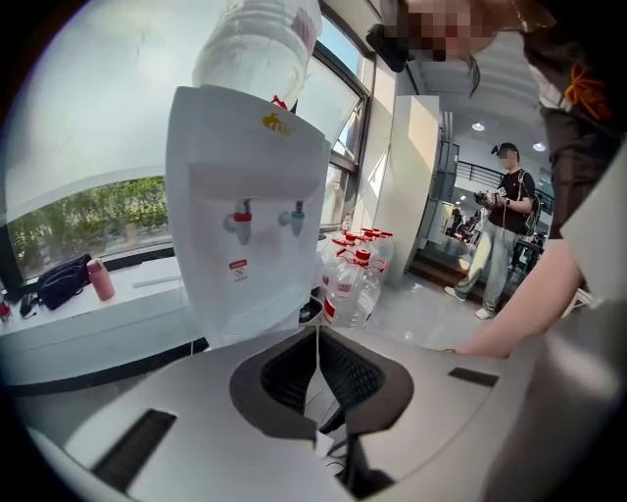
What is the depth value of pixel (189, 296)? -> 17.5 centimetres.
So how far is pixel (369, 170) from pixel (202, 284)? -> 157.3 centimetres.
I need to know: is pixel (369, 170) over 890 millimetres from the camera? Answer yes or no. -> Yes.
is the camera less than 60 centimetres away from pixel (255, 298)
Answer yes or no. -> Yes.
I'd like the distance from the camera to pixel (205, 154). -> 13.2 centimetres.
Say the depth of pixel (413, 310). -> 109.7 centimetres.
